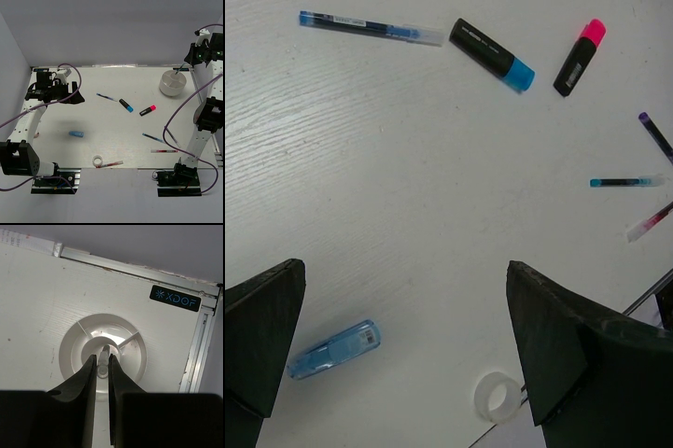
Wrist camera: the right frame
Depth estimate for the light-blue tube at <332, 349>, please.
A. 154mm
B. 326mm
B. 326mm
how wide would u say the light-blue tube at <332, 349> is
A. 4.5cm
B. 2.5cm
B. 2.5cm
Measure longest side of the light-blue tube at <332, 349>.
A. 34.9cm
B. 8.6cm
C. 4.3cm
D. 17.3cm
B. 8.6cm
